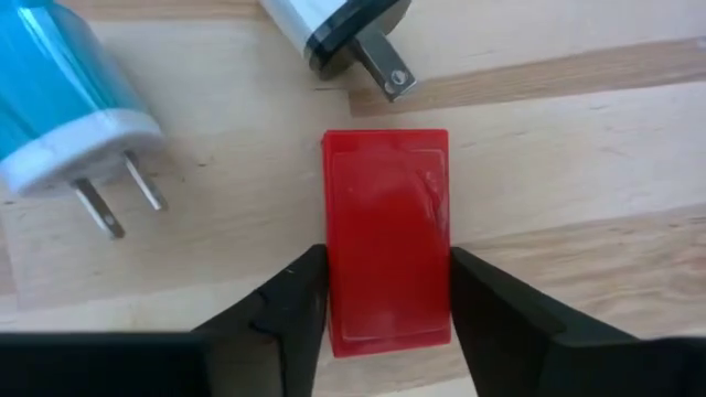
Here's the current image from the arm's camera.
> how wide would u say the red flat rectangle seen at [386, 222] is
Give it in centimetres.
approx. 3.3 centimetres
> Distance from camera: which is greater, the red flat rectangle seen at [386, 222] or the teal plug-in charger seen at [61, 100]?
the red flat rectangle
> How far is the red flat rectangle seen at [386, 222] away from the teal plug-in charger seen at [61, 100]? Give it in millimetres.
approx. 75 millimetres
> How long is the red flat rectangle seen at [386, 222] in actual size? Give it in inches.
approx. 2.4 inches
